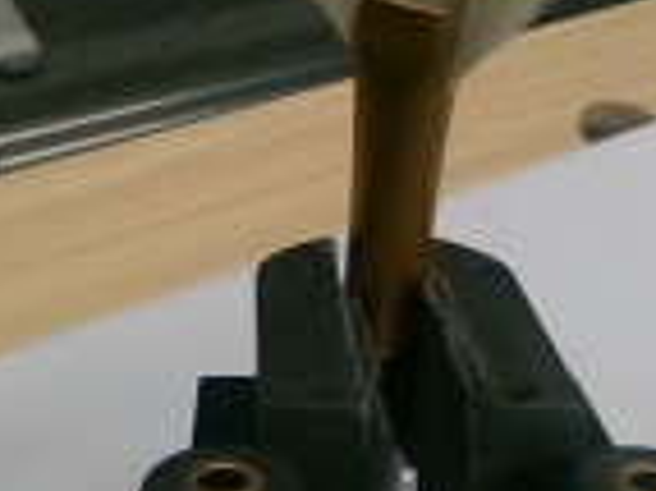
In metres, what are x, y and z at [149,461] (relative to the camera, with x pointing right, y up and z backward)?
(-0.059, -0.070, -0.321)

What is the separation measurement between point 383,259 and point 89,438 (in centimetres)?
24.5

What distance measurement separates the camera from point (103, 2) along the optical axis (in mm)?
1491

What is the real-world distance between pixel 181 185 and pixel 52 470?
0.153 metres

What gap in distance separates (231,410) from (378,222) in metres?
0.023

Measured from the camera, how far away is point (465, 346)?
0.291ft

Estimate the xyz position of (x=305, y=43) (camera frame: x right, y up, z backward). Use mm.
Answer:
(-37, 304, -1513)

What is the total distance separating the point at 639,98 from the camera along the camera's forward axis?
1.717 ft

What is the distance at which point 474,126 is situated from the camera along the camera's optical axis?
19.15 inches

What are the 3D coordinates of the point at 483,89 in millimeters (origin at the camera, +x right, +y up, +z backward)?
(78, 78, -506)

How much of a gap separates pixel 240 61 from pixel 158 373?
1.167 metres

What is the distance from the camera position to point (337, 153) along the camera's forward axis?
1.502 feet

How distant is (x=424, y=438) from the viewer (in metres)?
0.096

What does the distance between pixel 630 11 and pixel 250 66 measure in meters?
0.936

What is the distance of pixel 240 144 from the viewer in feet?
1.481

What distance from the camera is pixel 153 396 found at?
1.103 ft

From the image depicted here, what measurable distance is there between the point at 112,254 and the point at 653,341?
21.6cm

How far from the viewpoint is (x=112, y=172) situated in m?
0.427
